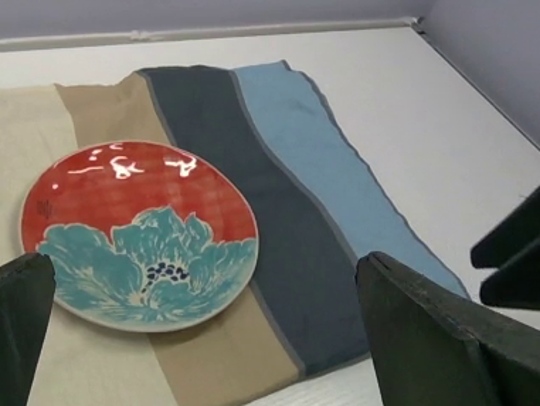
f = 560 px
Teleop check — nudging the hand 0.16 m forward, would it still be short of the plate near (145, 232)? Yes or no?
yes

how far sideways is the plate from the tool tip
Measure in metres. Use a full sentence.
I need to move sideways to line up with the plate, and the move is 0.07 m to the left.

